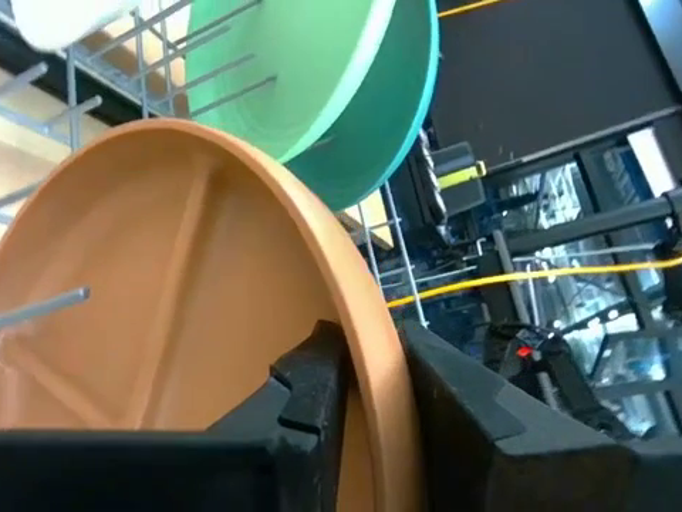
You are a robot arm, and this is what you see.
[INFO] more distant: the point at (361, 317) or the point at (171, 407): the point at (171, 407)
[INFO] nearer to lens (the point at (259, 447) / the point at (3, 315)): the point at (259, 447)
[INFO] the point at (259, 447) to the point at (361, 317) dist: 2.1 inches
